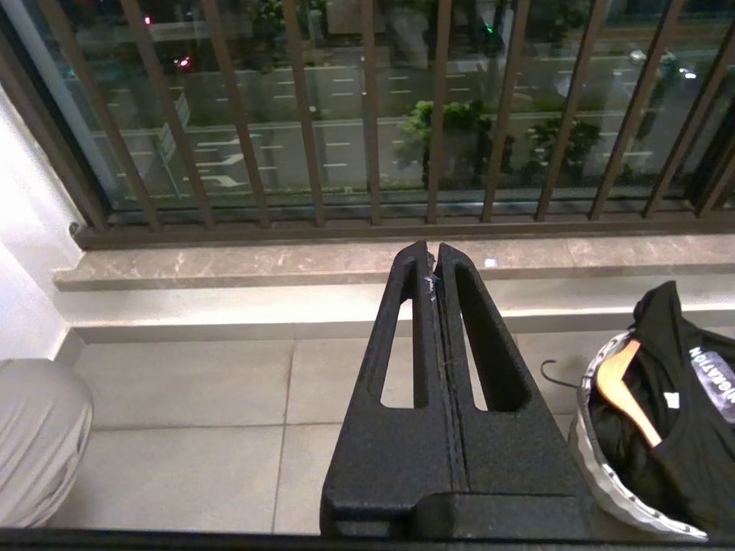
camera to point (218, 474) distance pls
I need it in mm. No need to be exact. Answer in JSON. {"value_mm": 1116}
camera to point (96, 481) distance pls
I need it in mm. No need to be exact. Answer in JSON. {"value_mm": 1122}
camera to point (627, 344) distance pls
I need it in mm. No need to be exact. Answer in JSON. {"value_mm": 878}
